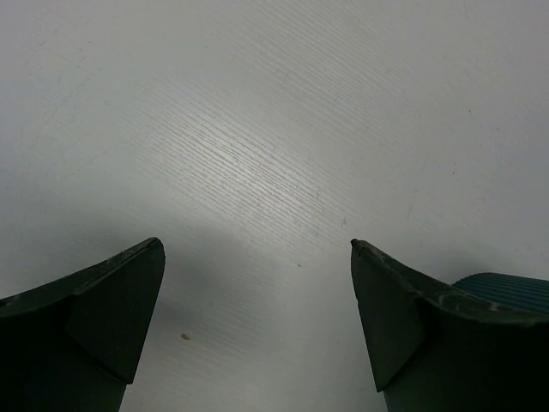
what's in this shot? Two dark gripper fingers are over a pale, finely grained surface with a few specks on it, and part of a dark teal ribbed object shows at the right edge.
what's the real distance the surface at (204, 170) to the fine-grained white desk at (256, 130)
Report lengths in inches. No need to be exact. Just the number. 2
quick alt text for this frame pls Wrist-camera view of a mostly bare pale surface
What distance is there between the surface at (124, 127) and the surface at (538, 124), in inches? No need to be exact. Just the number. 15
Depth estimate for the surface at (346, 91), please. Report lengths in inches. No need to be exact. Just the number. 11
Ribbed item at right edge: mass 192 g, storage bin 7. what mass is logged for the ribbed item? The ribbed item's logged mass is 192 g.
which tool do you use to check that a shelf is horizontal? A spirit level
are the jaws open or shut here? Open
